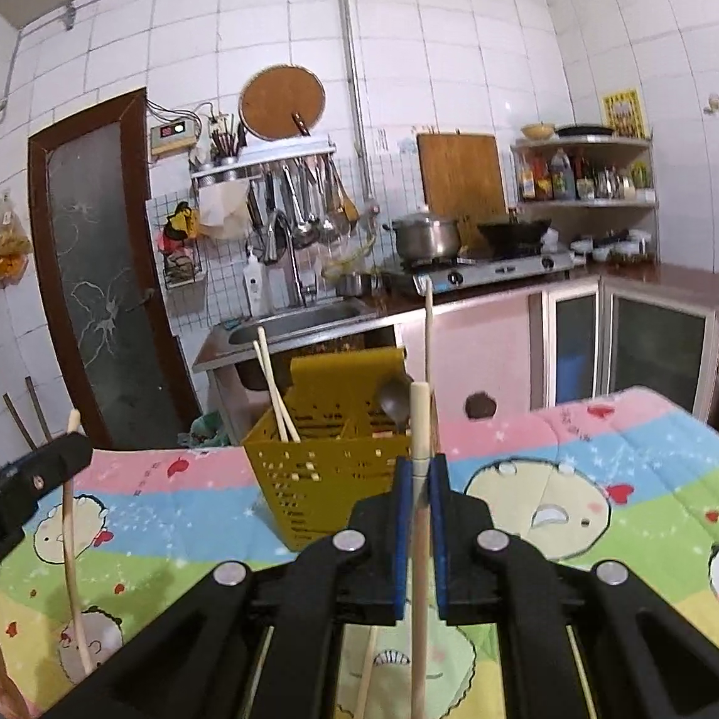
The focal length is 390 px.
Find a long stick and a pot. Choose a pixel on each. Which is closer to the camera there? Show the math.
Long stick: at (372, 633), depth ≈ 23.3 cm
Pot: at (424, 237), depth ≈ 132.2 cm
Compare the depths: 23.3 < 132.2
Closer to the camera: long stick
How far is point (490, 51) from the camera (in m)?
1.548
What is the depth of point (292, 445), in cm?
27.8
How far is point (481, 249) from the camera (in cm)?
162.3
